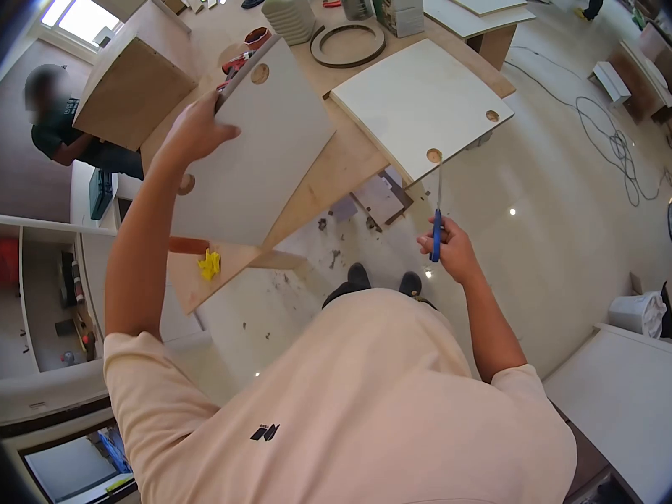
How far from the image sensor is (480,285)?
15.23 inches

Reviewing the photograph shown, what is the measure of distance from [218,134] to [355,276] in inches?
43.33

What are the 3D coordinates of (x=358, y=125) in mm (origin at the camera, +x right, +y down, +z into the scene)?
(53, -321, 602)

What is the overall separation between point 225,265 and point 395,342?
0.544 m

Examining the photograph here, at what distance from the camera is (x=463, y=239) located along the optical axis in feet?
1.383

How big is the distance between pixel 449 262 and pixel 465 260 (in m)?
0.031

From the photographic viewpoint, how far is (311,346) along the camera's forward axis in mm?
300

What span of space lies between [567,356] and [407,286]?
4.377 ft

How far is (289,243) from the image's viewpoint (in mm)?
1459

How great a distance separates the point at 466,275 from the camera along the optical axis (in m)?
0.403

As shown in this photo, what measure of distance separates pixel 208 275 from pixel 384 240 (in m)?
0.920

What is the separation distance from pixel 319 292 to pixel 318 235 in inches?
12.53

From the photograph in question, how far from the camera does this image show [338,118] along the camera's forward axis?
2.043 ft

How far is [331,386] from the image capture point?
0.790 ft

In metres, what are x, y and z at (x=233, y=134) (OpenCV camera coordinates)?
(-0.152, -0.172, 0.331)

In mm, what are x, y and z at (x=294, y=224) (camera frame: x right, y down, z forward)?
(-103, -68, 637)

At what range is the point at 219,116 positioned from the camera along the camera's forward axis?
1.048 metres

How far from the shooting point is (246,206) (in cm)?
94.2
